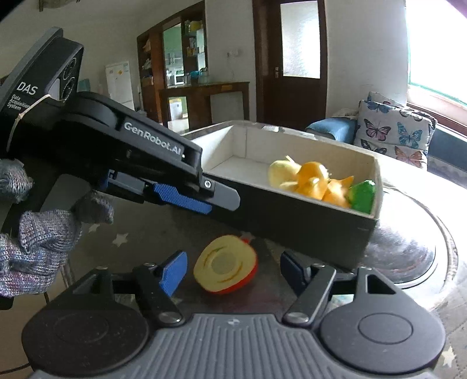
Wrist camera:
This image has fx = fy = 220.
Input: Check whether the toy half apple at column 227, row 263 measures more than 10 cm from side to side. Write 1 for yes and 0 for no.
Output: 0
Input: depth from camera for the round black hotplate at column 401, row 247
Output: 21.7 cm.
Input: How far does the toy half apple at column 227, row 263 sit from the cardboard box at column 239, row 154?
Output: 29.0 cm.
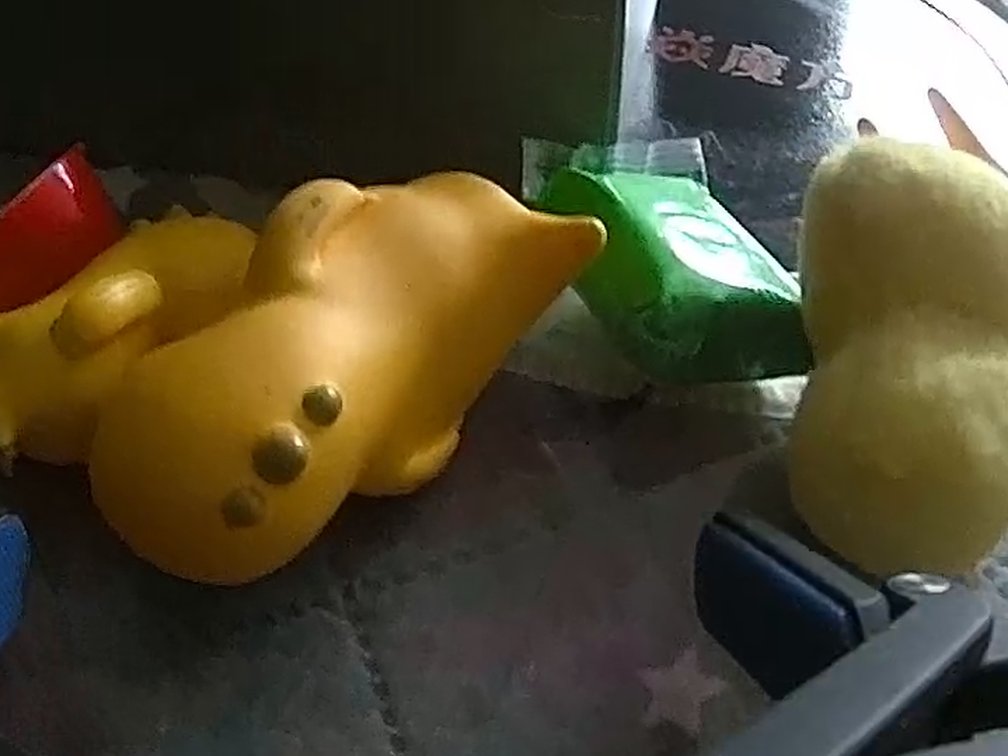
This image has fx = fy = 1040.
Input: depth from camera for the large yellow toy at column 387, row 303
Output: 16.5 cm.
